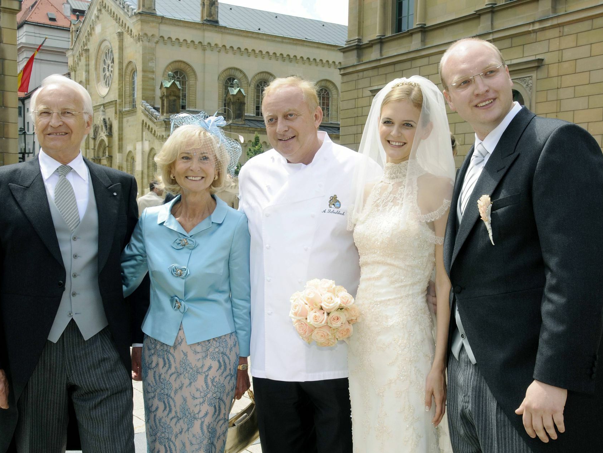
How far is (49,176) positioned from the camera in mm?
2877

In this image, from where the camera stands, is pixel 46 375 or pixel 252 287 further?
pixel 252 287

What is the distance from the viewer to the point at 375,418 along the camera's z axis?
2.80 meters

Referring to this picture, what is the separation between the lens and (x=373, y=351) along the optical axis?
2.85 metres

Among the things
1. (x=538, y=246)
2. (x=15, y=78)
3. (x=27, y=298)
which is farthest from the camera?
(x=15, y=78)

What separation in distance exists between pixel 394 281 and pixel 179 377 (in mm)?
1238

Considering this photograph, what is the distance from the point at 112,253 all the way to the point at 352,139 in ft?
69.1

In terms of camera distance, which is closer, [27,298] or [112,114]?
[27,298]

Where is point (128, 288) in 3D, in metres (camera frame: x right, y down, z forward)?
(-0.96, 0.34, 3.14)

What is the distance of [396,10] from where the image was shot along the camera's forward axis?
22.2 m

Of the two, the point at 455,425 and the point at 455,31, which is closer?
the point at 455,425

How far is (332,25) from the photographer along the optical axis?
166ft

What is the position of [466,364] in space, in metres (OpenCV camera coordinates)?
(0.70, 0.58, 2.35)

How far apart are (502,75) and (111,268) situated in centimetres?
206

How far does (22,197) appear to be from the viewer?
2.73 m

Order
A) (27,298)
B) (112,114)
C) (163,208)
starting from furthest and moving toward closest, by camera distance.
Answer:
(112,114) → (163,208) → (27,298)

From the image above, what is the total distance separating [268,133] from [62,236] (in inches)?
50.2

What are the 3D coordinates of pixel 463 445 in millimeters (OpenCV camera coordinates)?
(697, 937, 2400)

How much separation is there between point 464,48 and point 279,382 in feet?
6.22

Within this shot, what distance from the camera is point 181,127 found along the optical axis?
3.18m

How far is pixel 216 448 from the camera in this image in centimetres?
302

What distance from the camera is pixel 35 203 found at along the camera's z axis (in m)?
2.72

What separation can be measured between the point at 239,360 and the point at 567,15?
16.2m
